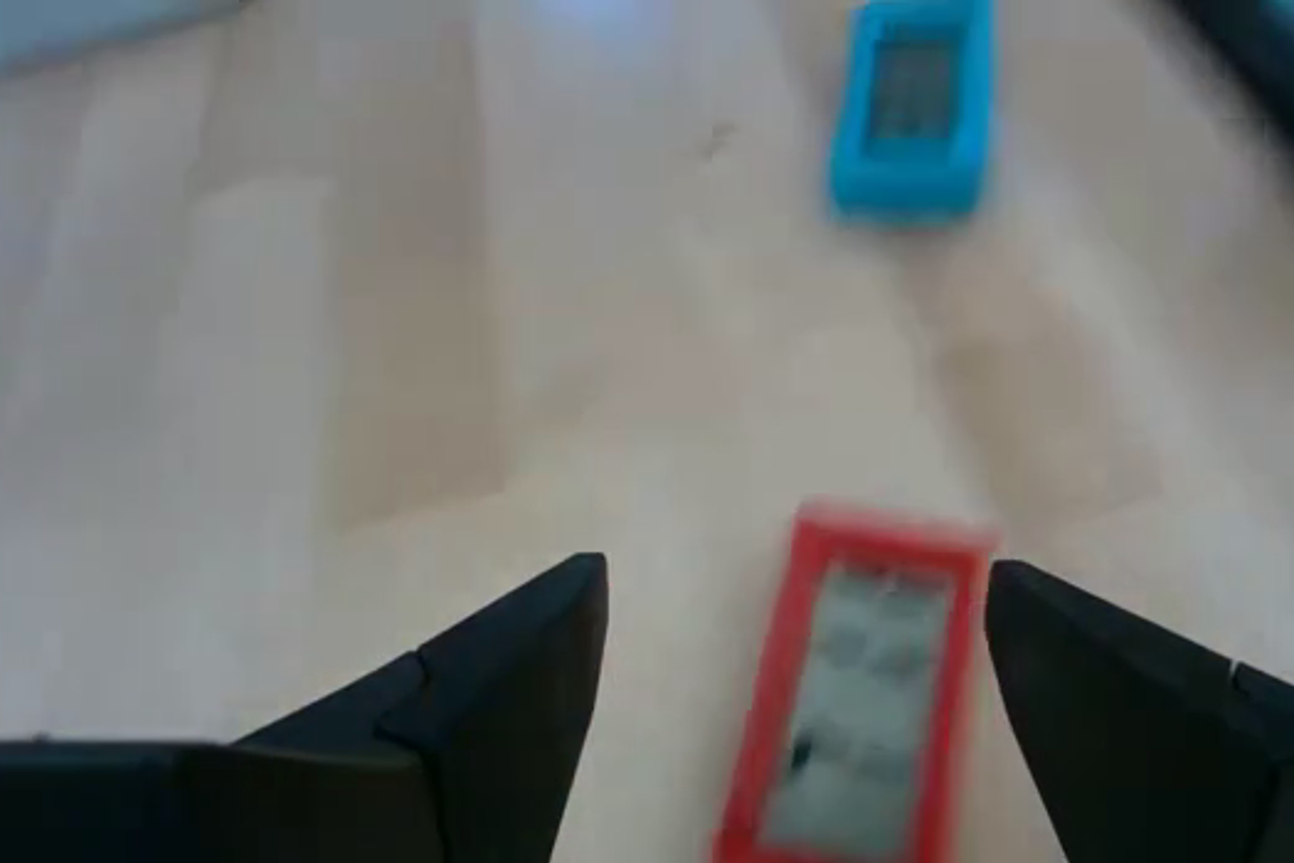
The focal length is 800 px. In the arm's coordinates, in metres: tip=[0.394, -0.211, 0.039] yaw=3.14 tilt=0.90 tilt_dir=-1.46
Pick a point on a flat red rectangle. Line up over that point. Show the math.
Flat red rectangle: at (861, 703)
Spot straight below the gripper: (810, 676)
Error right in the image ≈ 0.009 m
Error up in the image ≈ -0.005 m
Image right, in the arm's axes = (cos(yaw), sin(yaw)) = (cos(3.14), sin(3.14)) = (-1.000, 0.002)
Image up, in the arm's axes = (-sin(yaw), cos(yaw)) = (-0.002, -1.000)
Move = error right × image right + error up × image up = 0.009 × (-1.000, 0.002) + (-0.005) × (-0.002, -1.000) = (-0.009, 0.005) m
Goal = tip + move = (0.394, -0.211) + (-0.009, 0.005) = (0.385, -0.206) m
Length of the move = √((-0.009)² + 0.005²) = 0.010 m
Lined up before the move (within 0.02 m)? 0.010 < 0.02, so yes
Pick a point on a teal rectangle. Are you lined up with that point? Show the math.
Teal rectangle: at (915, 107)
Spot straight below the gripper: (810, 676)
Error right in the image ≈ 0.037 m
Error up in the image ≈ 0.141 m
Image right, in the arm's axes = (cos(yaw), sin(yaw)) = (cos(3.14), sin(3.14)) = (-1.000, 0.002)
Image up, in the arm's axes = (-sin(yaw), cos(yaw)) = (-0.002, -1.000)
Move = error right × image right + error up × image up = 0.037 × (-1.000, 0.002) + 0.141 × (-0.002, -1.000) = (-0.037, -0.141) m
Goal = tip + move = (0.394, -0.211) + (-0.037, -0.141) = (0.357, -0.352) m
Length of the move = √((-0.037)² + (-0.141)²) = 0.146 m
Lined up (within 0.02 m)? 0.146 ≥ 0.02, so no
